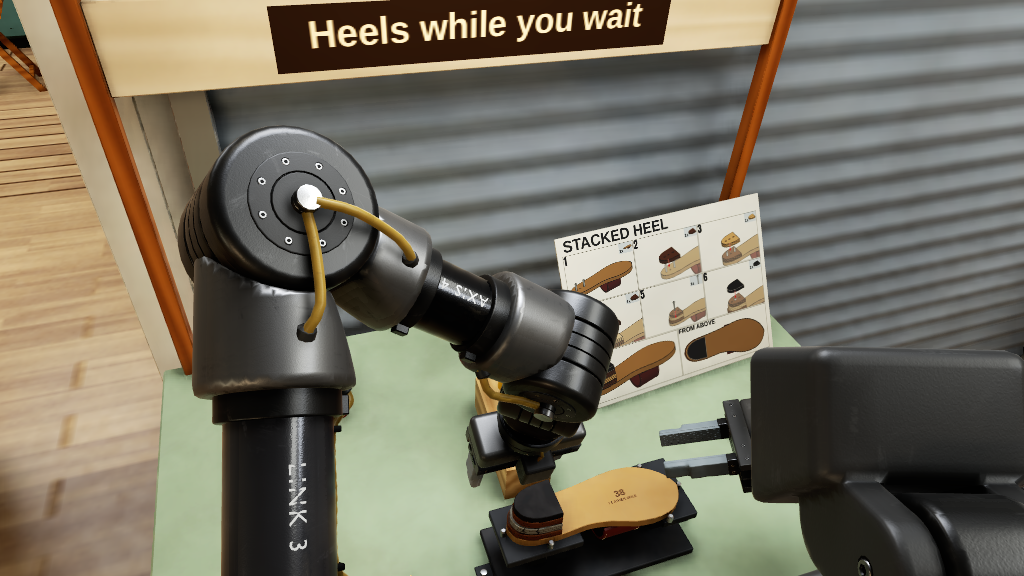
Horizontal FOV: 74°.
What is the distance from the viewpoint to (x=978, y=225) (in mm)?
1840

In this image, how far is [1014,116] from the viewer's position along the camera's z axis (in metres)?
1.61

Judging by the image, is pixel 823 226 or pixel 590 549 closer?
pixel 590 549

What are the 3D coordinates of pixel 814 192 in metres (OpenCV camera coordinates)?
(0.691, -0.218, 1.553)

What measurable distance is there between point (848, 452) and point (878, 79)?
54.28 inches

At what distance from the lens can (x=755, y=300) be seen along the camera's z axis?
1269mm

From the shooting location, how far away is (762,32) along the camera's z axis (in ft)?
3.79

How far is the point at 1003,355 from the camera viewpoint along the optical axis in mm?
270

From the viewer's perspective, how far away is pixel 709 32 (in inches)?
44.07

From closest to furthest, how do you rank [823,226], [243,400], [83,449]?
[243,400] < [823,226] < [83,449]

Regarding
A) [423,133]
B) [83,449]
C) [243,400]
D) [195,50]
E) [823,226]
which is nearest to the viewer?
[243,400]

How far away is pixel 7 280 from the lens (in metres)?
2.65

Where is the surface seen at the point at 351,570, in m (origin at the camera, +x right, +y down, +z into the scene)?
(-0.217, 0.383, 0.921)

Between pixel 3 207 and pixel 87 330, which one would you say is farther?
pixel 3 207

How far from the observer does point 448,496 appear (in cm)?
101.8

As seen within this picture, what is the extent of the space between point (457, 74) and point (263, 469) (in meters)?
0.85

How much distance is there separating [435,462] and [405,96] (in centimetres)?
58.4

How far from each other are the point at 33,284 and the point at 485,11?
2.50 meters

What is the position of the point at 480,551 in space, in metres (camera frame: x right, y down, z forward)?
(-0.044, 0.369, 0.952)

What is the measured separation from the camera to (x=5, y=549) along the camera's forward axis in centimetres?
179.7

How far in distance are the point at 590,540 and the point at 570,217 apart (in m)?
0.63

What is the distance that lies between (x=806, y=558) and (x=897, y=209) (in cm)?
107.6

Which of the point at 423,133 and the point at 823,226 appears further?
the point at 823,226
